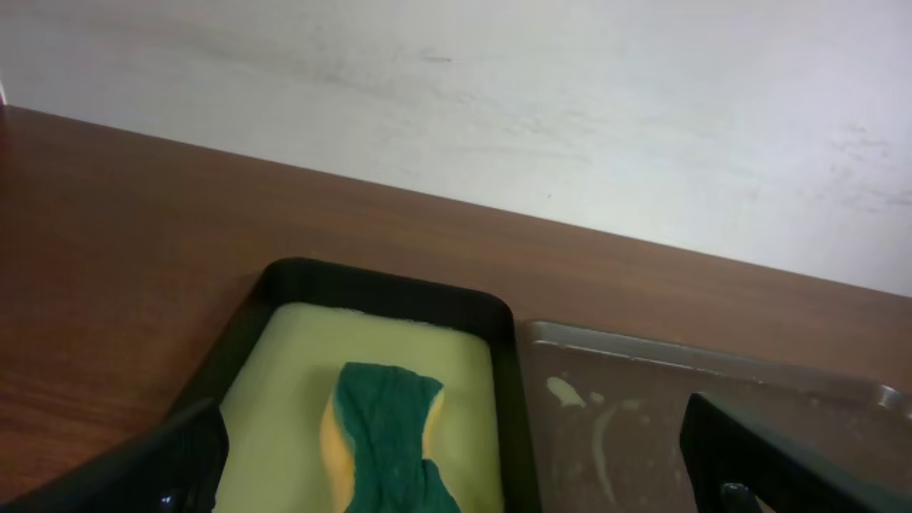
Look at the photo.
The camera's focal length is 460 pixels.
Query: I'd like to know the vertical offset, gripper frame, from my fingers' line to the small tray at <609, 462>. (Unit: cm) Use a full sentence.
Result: For the arm to point straight at the small tray at <609, 462>, its up/down shift in the gripper's own frame is 18.7 centimetres down.
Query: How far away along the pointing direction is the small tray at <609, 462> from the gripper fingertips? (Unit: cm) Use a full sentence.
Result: Looking down the gripper's axis, the fingertips are behind the small tray at <609, 462> by 14.6 centimetres.
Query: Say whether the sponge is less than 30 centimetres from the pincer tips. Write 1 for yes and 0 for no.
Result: 1
